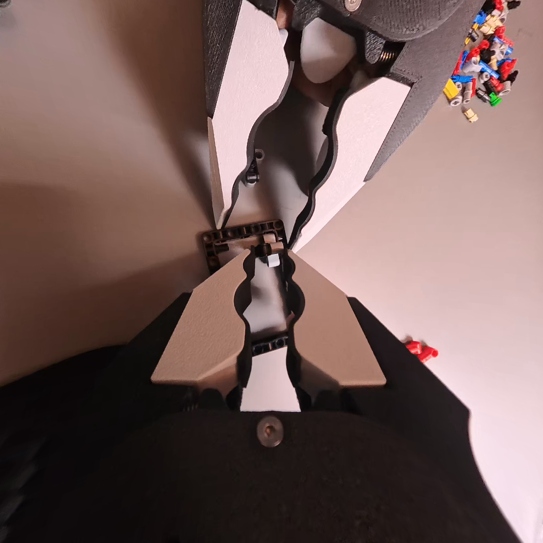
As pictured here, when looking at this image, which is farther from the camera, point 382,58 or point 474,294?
point 474,294

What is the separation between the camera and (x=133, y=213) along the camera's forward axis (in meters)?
0.144

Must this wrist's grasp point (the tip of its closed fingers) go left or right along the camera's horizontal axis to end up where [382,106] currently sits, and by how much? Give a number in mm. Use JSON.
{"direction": "right", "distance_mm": 49}

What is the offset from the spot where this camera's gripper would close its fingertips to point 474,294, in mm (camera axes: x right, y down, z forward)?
(188, 36, 58)

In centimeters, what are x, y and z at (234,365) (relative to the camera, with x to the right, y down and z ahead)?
(-1.1, 2.8, 6.8)

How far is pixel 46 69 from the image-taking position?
0.434ft

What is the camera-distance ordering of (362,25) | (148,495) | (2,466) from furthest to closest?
(2,466) → (362,25) → (148,495)

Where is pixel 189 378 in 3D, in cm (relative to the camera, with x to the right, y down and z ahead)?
(-2.3, 3.0, 6.4)

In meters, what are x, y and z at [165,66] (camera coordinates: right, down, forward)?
(-0.068, -0.132, 0.147)

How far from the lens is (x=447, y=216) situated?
0.202 m

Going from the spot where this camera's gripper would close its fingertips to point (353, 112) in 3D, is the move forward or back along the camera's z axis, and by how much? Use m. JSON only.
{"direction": "back", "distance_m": 0.051}

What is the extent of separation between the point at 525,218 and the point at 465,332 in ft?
0.430

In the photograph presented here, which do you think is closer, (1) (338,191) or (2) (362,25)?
(2) (362,25)

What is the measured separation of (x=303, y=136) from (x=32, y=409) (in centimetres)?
23.1

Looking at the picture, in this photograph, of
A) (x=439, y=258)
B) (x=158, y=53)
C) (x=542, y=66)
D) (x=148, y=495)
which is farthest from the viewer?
(x=542, y=66)

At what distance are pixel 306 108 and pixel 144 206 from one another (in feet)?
0.446

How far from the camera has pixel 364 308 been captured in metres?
0.088

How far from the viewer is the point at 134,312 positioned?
14.5 centimetres

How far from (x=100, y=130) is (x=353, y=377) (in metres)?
0.188

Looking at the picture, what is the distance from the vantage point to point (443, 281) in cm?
20.2

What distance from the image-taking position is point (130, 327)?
5.69 inches

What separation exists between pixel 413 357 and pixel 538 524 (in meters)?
0.368

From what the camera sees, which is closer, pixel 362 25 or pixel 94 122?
pixel 362 25

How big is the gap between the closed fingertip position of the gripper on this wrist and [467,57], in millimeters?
251

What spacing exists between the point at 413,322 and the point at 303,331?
163 millimetres

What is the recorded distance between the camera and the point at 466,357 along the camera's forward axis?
0.210 m

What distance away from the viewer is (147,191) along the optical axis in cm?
14.6
